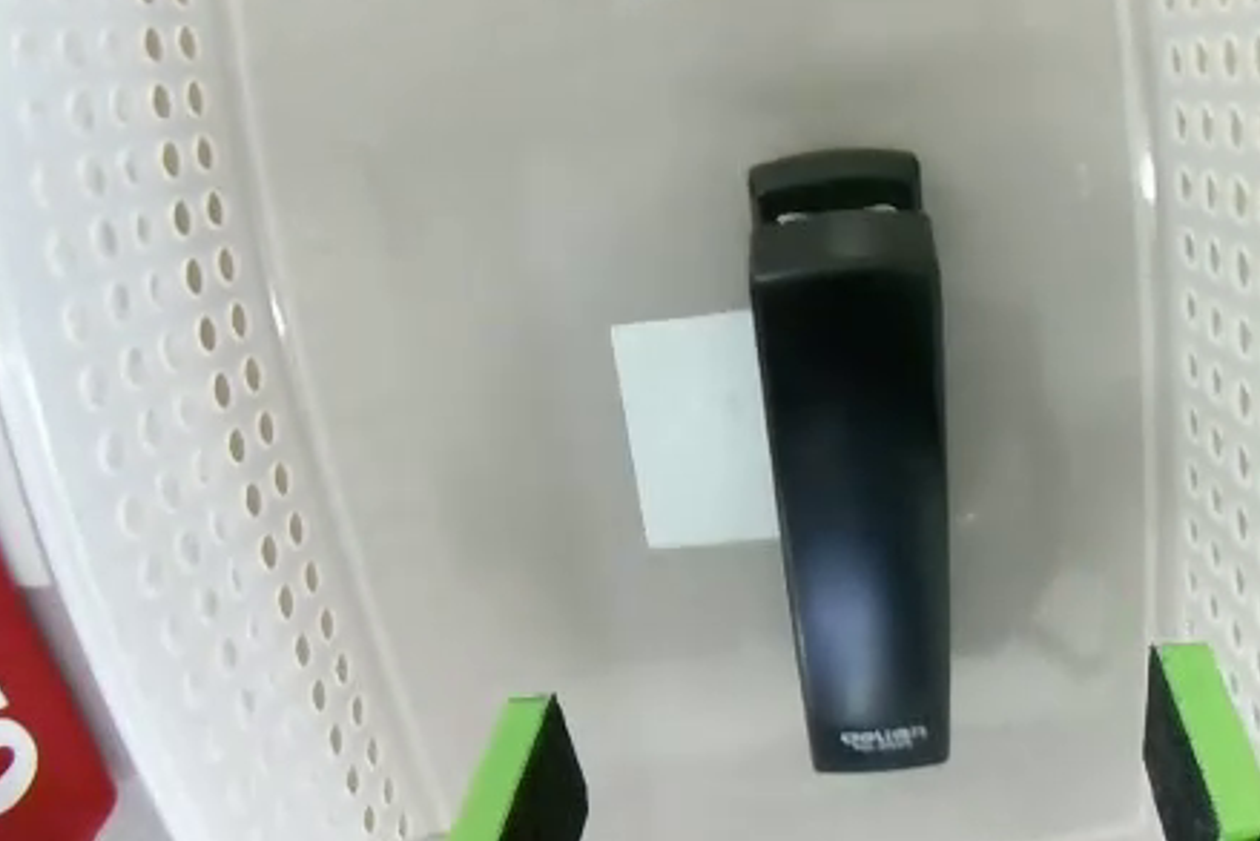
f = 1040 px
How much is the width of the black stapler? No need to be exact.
about 3 centimetres
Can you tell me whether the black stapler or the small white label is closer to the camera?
the black stapler
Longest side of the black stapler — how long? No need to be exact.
about 12 centimetres
